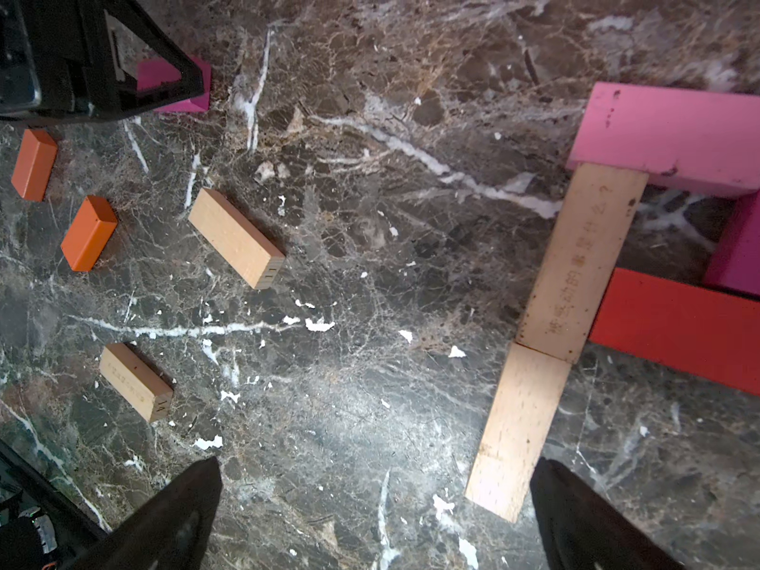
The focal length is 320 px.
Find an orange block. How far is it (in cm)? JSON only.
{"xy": [93, 224], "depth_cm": 27.0}
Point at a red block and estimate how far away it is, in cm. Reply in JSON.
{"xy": [736, 341], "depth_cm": 11.3}
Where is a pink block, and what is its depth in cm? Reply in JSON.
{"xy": [705, 139], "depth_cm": 11.5}
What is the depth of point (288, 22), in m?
0.202
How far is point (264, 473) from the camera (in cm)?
22.5
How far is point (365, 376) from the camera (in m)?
0.190
